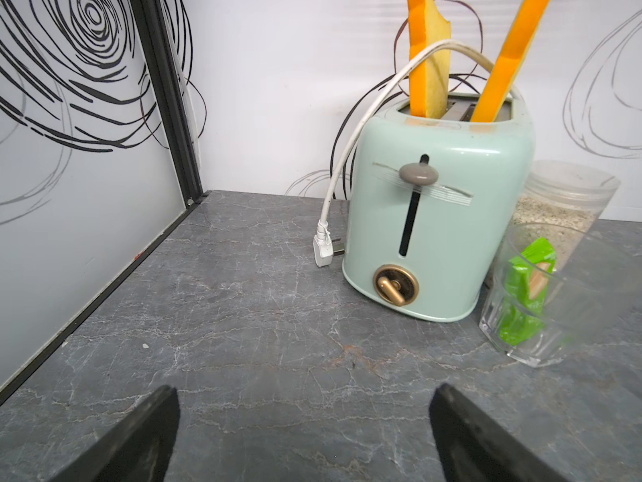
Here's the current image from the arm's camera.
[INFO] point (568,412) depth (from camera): 21.1 cm
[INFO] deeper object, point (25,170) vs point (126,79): point (126,79)
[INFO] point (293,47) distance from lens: 41.1 cm
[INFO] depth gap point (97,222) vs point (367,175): 10.4 cm
